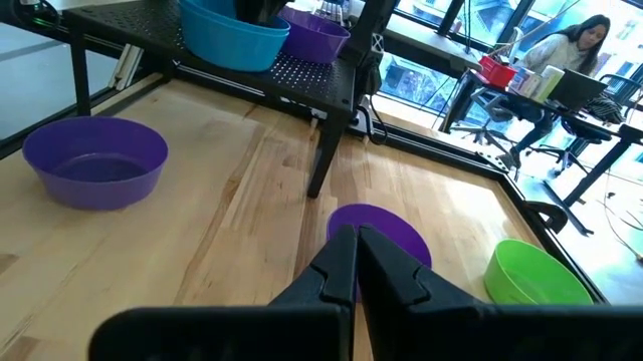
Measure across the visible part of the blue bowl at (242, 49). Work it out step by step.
Actual span ~ 9.8 cm
Edges: (182, 27), (275, 56)
Span in the image = sqrt((275 - 182)**2 + (56 - 27)**2) = 97 px
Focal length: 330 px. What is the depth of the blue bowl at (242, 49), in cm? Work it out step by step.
Distance = focal length * actual span / span in the image = 330 * 9.8 / 97 = 33.3 cm
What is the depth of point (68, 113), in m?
0.406
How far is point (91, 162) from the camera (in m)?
0.356
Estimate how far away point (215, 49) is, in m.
0.332
